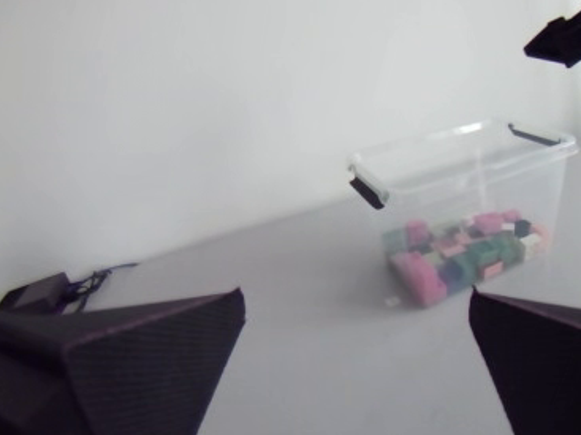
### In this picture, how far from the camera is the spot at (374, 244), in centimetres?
60.4 cm

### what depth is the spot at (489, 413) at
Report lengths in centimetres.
26.4 cm

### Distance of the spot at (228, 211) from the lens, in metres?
0.794 m

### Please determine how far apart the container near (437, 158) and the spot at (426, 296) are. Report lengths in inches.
8.7 in

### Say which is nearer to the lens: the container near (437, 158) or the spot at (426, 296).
the spot at (426, 296)

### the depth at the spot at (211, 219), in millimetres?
796 mm

